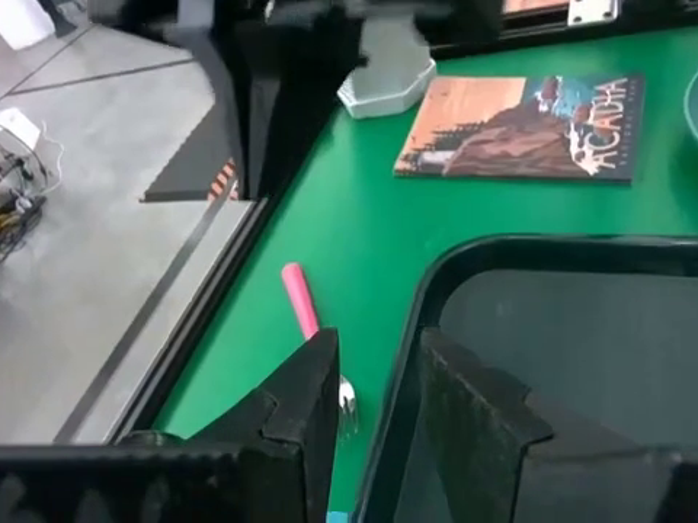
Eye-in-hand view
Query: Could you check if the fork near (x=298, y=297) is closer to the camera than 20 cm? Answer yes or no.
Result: no
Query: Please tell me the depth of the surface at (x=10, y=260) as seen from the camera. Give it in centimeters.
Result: Somewhere near 237.7 cm.
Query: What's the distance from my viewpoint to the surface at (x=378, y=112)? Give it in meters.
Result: 0.569 m.
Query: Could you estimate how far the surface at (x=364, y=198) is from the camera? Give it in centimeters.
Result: Maybe 48.3 cm.
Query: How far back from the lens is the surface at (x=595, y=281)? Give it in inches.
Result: Depth: 13.4 in.
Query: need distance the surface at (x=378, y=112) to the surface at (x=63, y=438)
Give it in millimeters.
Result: Just about 1567 mm.
